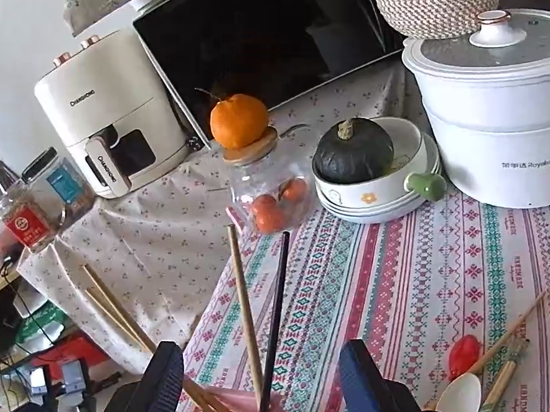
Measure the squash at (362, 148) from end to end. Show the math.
Actual size ≈ 10.0 cm
Edge pixels: (313, 158), (392, 143)
Size in pixels = √((392 - 313)² + (158 - 143)²) = 80 px
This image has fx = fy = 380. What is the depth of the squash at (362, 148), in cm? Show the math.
Distance = focal length × actual size / size in pixels = 380 × 10.0 / 80 = 47.5 cm
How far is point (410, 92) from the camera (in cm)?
62.2
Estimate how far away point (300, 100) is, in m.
0.626
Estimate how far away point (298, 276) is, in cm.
47.4
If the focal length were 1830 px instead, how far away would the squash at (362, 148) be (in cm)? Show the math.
Distance = focal length × actual size / size in pixels = 1830 × 10.0 / 80 = 228.8 cm
